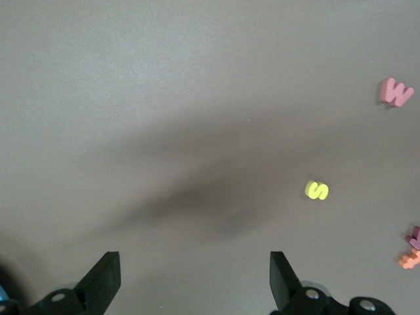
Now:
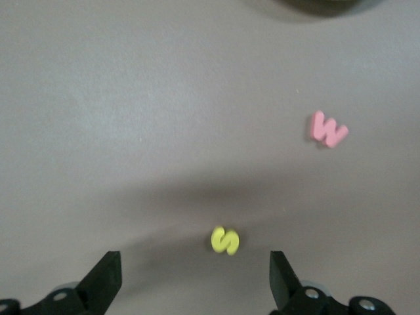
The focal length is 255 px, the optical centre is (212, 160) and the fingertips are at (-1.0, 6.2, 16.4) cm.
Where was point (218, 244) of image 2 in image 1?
[313, 193]
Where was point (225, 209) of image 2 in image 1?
[315, 166]
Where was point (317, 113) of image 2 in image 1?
[388, 80]
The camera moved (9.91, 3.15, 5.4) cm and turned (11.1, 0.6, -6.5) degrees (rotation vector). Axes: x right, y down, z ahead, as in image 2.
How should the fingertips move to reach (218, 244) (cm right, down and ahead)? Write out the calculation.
In image 1: (313, 193)
Lens distortion: small
With the camera's turn undone = (313, 193) rotated by (-11.1, -0.6, 6.5) degrees = (307, 257)
Parallax in x = 307 - 218 = 89 px
Pixels from centre = 307 - 212 = 95 px
Depth = (focal length × move right - pixels from centre × move ahead) / parallax = (255 × 9.91 - 95 × 5.4) / 89 = (2527.05 - 513) / 89 = 2014.05 / 89 = 22.6 cm
Right of the camera = (x - centre x) × depth / focal length = (218 - 212) × 22.6 / 255 = 0.5 cm
Down from the camera = (y - centre y) × depth / focal length = (244 - 160) × 22.6 / 255 = 7.4 cm
From the fingertips = (right, down, depth) - fingertips = (0.5, 7.4, 22.6) - (-1.0, 6.2, 16.4) = (1.5, 1.2, 6.2) cm
If I closed now, would that point be between the fingertips? no
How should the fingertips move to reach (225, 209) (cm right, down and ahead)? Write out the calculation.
In image 1: (315, 166)
Lens distortion: small
With the camera's turn undone = (315, 166) rotated by (-11.1, -0.6, 6.5) degrees = (311, 228)
Parallax in x = 311 - 225 = 86 px
Pixels from centre = 311 - 212 = 99 px
Depth = (focal length × move right - pixels from centre × move ahead) / parallax = (255 × 9.91 - 99 × 5.4) / 86 = (2527.05 - 534.6) / 86 = 1992.45 / 86 = 23.2 cm
Right of the camera = (x - centre x) × depth / focal length = (225 - 212) × 23.2 / 255 = 1.2 cm
Down from the camera = (y - centre y) × depth / focal length = (209 - 160) × 23.2 / 255 = 4.5 cm
From the fingertips = (right, down, depth) - fingertips = (1.2, 4.5, 23.2) - (-1.0, 6.2, 16.4) = (2.2, -1.7, 6.8) cm
If I closed now, would that point be between the fingertips? no
